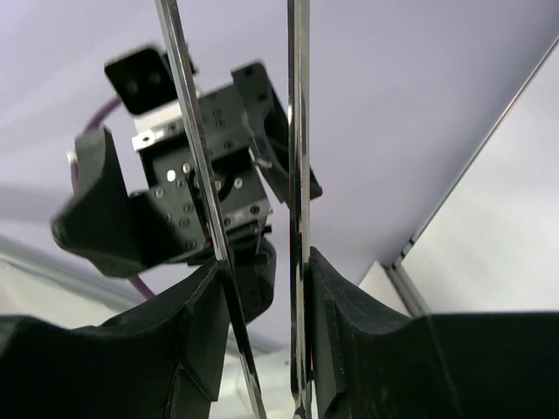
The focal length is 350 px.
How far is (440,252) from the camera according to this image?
1.761ft

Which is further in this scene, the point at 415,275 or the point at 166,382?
the point at 415,275

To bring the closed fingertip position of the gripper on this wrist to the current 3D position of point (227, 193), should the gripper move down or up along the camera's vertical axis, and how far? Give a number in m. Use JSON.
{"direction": "up", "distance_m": 0.032}

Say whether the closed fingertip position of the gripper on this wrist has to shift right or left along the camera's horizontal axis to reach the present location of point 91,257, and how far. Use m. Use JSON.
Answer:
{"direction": "left", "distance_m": 0.083}

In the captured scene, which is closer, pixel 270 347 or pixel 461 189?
pixel 461 189

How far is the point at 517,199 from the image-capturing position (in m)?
0.434

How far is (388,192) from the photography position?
2.074 feet

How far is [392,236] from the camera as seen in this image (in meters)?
0.664

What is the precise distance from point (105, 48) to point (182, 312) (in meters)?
0.587

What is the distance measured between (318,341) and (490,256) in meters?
0.421

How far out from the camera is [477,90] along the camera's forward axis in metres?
0.566

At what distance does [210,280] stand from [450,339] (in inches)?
3.23

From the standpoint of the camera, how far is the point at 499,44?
21.35 inches

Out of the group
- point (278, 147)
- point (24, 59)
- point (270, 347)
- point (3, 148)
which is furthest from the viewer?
point (270, 347)

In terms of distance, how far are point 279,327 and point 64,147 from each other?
0.541m

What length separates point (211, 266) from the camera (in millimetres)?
119

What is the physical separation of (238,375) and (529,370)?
16.88 inches

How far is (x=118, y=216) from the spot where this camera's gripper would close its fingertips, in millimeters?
97

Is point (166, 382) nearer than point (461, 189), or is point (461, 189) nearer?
point (166, 382)

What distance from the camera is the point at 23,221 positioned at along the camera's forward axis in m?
0.634

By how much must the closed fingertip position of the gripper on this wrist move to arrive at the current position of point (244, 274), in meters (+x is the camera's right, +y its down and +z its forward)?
(-0.026, 0.034, 0.146)

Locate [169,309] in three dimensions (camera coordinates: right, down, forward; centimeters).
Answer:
(-2.7, 2.3, 8.3)

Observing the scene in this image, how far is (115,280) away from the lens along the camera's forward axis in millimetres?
696

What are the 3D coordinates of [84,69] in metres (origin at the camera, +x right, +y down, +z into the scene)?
(-0.311, -0.225, 0.539)

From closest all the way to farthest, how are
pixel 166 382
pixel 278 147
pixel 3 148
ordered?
pixel 166 382, pixel 278 147, pixel 3 148

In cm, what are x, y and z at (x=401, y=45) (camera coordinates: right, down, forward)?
(19.2, -26.5, 54.6)

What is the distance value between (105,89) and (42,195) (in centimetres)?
23.3
